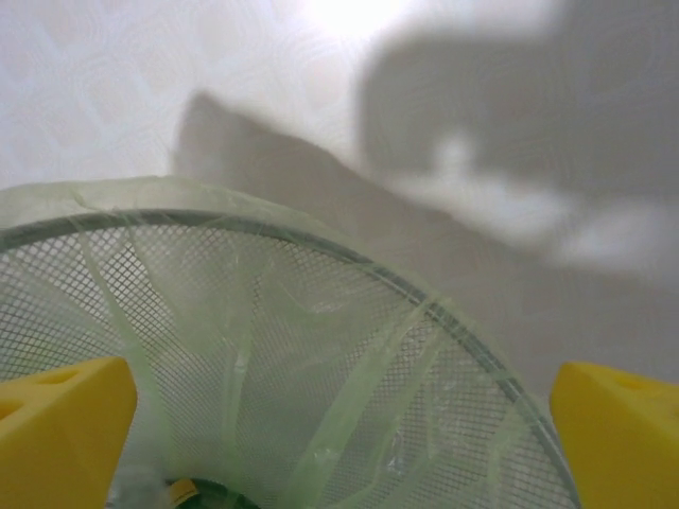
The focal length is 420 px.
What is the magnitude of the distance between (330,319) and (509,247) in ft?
0.42

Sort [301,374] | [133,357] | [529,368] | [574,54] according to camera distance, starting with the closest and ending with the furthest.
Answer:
[574,54], [133,357], [301,374], [529,368]

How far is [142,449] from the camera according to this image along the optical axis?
0.960ft

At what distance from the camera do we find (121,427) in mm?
92

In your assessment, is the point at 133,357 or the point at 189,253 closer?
the point at 189,253

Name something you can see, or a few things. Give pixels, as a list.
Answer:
- yellow cap (186, 493)

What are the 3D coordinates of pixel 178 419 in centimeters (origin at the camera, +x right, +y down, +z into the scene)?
(-10.6, 11.1, 27.4)

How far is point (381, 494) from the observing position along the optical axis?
23.2 centimetres

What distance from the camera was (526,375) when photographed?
1.092ft

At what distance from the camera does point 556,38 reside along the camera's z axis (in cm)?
19.5

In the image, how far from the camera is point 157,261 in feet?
0.62

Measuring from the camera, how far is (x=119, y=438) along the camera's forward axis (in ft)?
0.30

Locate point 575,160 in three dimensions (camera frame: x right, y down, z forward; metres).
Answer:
(0.131, -0.051, 0.227)

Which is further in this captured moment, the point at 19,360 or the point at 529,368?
the point at 529,368

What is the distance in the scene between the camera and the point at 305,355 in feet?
0.78

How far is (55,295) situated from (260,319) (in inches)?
3.76

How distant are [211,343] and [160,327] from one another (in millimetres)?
30

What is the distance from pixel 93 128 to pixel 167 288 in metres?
0.15
